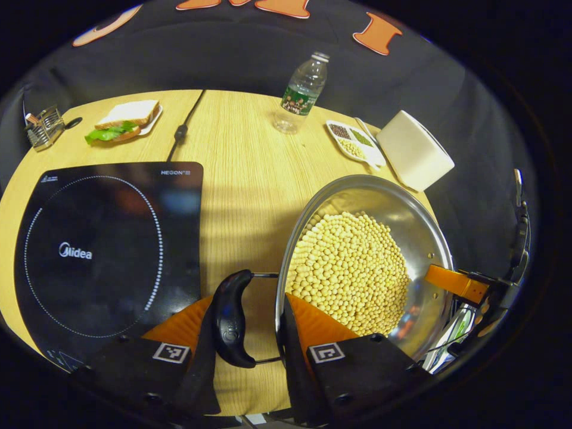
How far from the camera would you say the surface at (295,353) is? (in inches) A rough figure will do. 3 inches
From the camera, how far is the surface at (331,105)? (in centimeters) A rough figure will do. 52 centimeters
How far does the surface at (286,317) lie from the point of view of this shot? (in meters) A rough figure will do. 0.10 meters
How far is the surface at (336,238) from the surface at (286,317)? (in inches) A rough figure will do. 5 inches
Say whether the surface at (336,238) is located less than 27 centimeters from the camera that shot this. yes
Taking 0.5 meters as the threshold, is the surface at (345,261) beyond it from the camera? no
